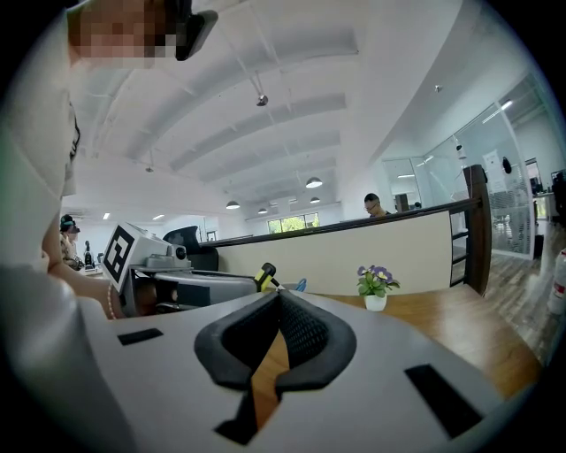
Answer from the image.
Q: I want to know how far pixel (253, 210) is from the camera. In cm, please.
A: 600.4cm
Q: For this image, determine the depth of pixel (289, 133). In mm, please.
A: 3202mm
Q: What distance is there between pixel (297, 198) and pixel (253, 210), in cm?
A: 206.2cm
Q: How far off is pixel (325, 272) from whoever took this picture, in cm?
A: 64.8cm
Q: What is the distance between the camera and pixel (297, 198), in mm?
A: 5664mm
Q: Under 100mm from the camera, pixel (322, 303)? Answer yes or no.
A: yes
